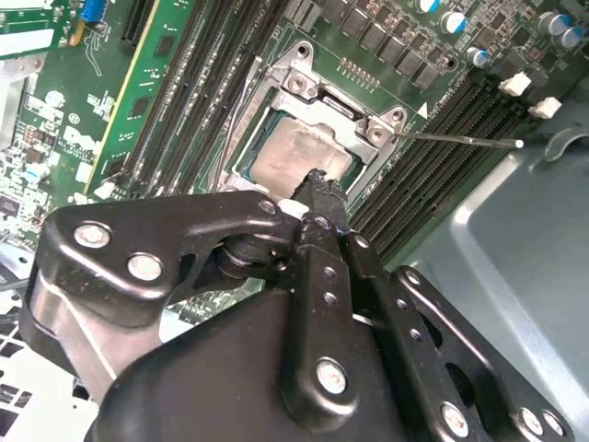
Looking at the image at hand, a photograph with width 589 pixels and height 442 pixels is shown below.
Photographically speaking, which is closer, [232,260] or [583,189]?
[232,260]

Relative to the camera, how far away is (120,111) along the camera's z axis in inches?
5.94

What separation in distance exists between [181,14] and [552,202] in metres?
0.180

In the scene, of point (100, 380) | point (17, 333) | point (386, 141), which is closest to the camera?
point (100, 380)

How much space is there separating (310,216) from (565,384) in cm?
10.3

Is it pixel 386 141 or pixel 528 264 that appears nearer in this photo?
pixel 528 264

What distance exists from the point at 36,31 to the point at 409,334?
0.157 meters

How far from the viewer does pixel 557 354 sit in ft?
0.426

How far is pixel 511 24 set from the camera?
0.160 metres

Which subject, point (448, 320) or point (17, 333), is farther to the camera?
point (17, 333)

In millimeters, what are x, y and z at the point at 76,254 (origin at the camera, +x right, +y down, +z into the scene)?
(-38, 6, 64)

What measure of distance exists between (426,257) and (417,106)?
87 millimetres

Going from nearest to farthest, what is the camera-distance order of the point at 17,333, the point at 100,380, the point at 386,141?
the point at 100,380
the point at 386,141
the point at 17,333

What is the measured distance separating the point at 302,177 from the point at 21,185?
159mm

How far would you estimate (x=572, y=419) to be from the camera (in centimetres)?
11.5

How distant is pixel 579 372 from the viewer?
0.399ft

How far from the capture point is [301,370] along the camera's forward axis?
6.1cm

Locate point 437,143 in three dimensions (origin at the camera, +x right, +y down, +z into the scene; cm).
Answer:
(7.5, -3.9, 18.9)

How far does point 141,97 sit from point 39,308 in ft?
0.380

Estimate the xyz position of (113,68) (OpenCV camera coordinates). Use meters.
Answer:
(-0.085, -0.071, 0.171)

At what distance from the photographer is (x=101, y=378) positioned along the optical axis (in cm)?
6.1

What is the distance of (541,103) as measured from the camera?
16.3 centimetres

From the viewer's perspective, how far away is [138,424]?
0.048 metres
